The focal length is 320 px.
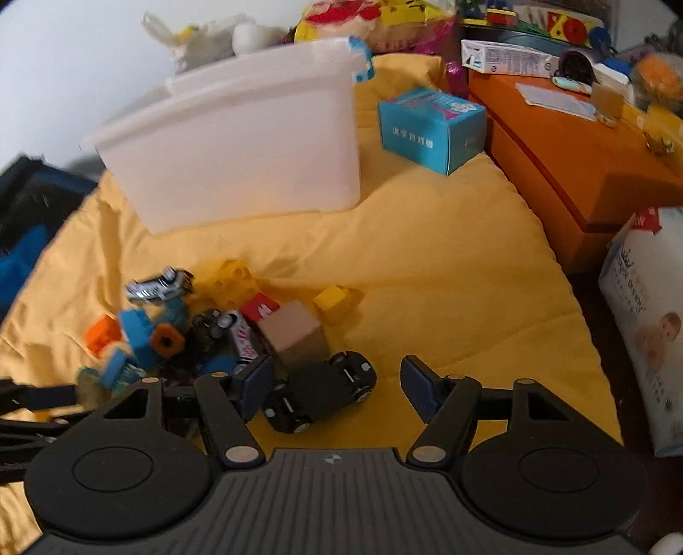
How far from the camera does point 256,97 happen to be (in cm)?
19.4

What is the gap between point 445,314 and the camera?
19.6cm

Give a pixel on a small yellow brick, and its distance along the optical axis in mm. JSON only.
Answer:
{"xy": [335, 301], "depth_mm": 202}

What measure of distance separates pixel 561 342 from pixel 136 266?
1.215 ft

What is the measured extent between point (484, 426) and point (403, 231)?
164mm

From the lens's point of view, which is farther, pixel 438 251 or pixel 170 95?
pixel 170 95

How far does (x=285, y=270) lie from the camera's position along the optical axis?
0.803 ft

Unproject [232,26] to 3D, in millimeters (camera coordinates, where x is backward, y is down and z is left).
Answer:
(-446, -516, 211)

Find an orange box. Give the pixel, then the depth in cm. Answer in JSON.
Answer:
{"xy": [572, 144], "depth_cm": 17.7}

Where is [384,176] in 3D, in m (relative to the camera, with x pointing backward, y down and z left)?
(-0.313, -0.114, -0.047)

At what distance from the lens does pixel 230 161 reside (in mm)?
241

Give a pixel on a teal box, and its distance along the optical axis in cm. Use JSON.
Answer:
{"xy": [431, 128], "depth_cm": 28.6}

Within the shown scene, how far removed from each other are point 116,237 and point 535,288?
1.399 feet

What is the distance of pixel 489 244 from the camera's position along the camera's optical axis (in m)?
0.226

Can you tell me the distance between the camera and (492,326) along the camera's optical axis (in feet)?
0.605

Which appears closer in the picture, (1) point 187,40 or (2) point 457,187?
(2) point 457,187

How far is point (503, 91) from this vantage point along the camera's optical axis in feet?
0.868

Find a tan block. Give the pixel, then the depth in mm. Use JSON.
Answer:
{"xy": [294, 334], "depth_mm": 174}

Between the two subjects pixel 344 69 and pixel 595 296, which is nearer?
pixel 344 69

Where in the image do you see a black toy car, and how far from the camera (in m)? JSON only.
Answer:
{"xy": [320, 391], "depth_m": 0.164}

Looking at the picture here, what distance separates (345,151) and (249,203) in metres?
0.101

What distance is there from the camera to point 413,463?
5.5 centimetres
